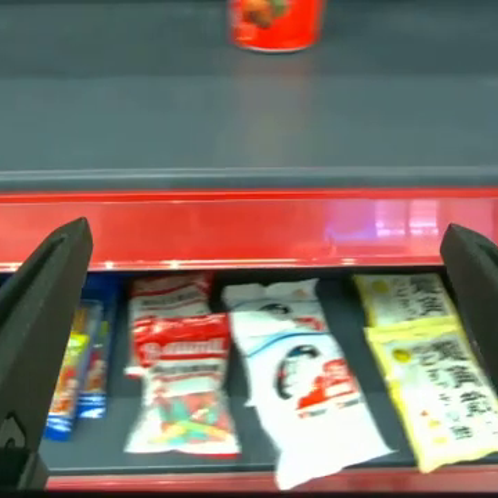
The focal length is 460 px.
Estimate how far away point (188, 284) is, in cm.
62.8
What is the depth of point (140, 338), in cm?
56.3
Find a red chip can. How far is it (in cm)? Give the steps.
Location: (274, 25)
Endpoints: (231, 26), (320, 26)
Size in pixels = 320 − 231 = 89 px
Physical size ≈ 6.4 cm
Depth = focal length × physical size ÷ size in pixels = 460 × 6.4 ÷ 89 = 33.1 cm
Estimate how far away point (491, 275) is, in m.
0.107
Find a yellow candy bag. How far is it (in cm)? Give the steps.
Location: (444, 396)
Endpoints: (413, 321), (469, 460)
Size in pixels = √((469 − 413)² + (460 − 321)²) = 150 px
Physical size ≈ 17.4 cm
Depth = focal length × physical size ÷ size in pixels = 460 × 17.4 ÷ 150 = 53.4 cm
